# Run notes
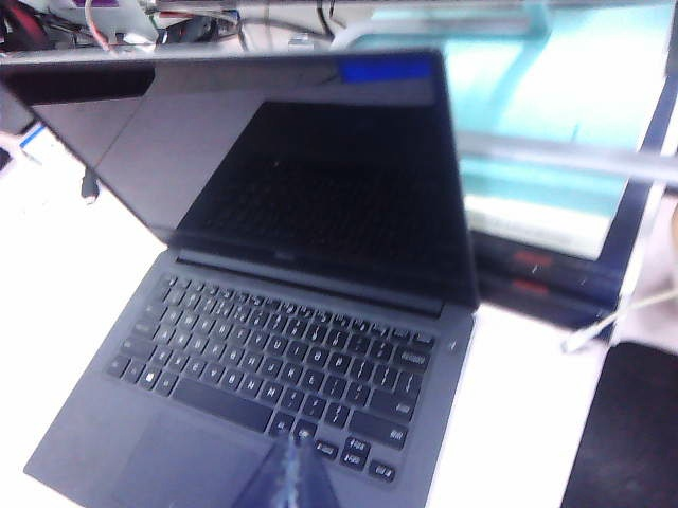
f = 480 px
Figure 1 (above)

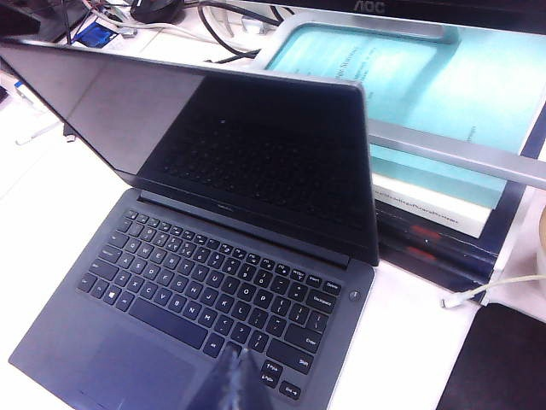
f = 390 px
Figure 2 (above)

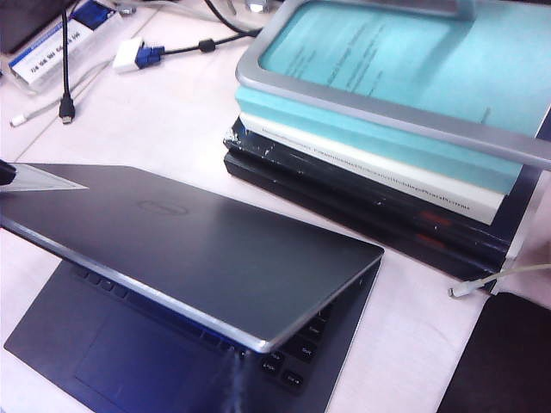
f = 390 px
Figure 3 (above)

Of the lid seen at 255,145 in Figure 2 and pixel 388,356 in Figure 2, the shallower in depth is the lid seen at 255,145 in Figure 2.
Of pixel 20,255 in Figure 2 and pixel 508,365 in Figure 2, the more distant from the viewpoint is pixel 20,255 in Figure 2.
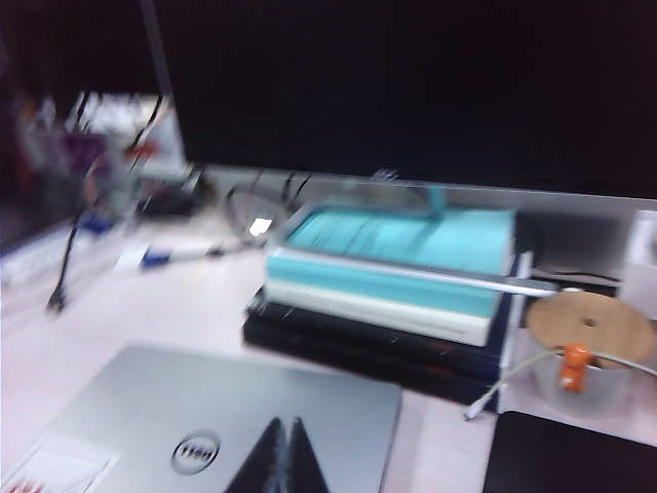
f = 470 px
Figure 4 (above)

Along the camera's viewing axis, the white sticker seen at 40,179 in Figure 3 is 32 centimetres out.
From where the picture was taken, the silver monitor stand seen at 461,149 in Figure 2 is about 30 centimetres away.
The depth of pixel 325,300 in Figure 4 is 51 centimetres.
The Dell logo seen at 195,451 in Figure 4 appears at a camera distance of 41 centimetres.
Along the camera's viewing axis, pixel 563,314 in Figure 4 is 41 centimetres out.
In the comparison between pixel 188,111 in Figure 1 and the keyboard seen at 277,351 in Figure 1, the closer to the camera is pixel 188,111 in Figure 1.
